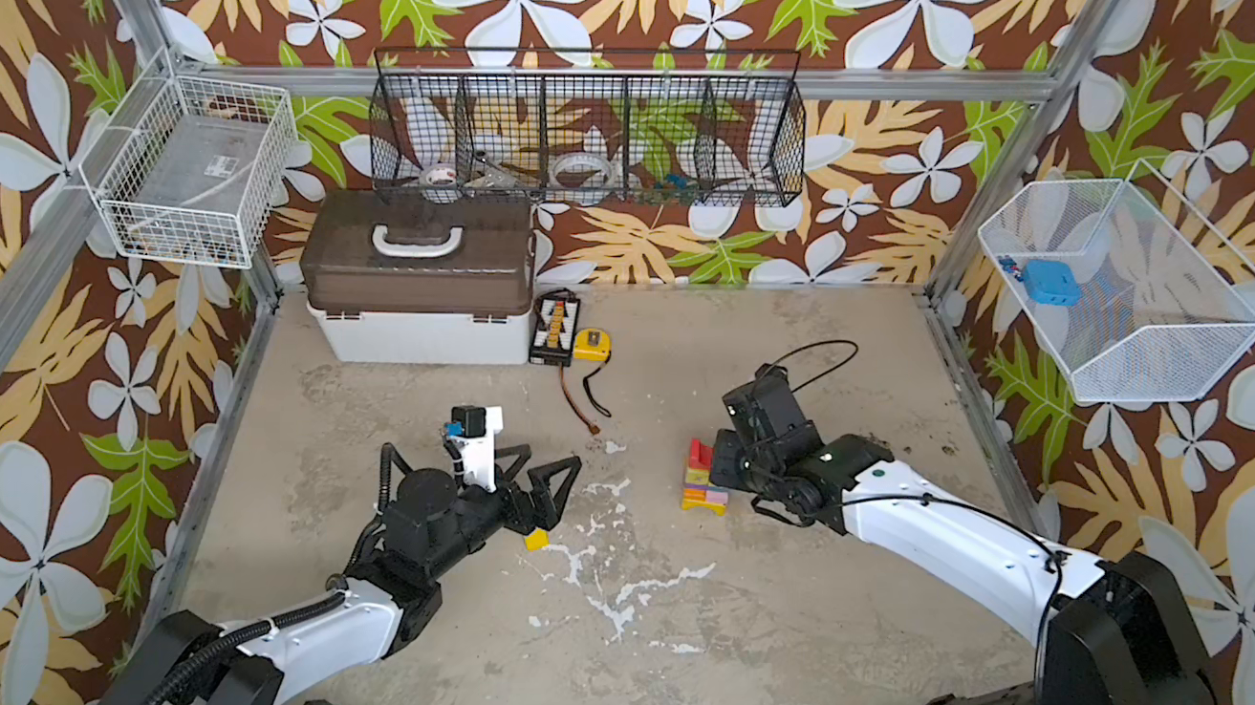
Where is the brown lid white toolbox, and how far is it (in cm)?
(403, 279), 97.3 cm
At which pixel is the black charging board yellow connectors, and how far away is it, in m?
(557, 312), 1.173 m
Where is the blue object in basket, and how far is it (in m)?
(1049, 281), 0.871 m
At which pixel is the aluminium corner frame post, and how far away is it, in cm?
(1105, 29), 87.5 cm
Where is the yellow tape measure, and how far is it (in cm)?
(592, 343), 112.7 cm
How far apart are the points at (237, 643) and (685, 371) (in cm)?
77.5
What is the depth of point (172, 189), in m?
0.848
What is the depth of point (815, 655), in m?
0.848
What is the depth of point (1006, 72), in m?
0.948
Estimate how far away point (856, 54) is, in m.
0.936
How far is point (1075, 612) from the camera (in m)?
0.438
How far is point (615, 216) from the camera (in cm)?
114.9
